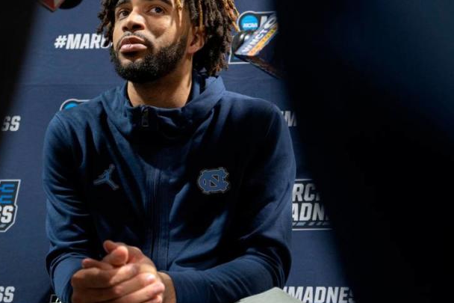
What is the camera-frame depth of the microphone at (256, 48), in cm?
213.5
